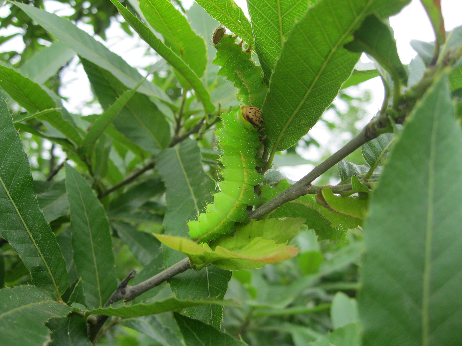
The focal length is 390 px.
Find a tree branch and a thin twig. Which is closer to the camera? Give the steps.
Tree branch: pixel (318, 171), depth ≈ 15.4 cm
Thin twig: pixel (137, 290), depth ≈ 18.2 cm
Depths: 15.4 < 18.2
Answer: tree branch
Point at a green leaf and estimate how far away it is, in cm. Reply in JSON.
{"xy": [176, 219], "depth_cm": 21.6}
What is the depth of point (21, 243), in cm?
17.8
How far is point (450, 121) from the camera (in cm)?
9.6
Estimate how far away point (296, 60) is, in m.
0.142
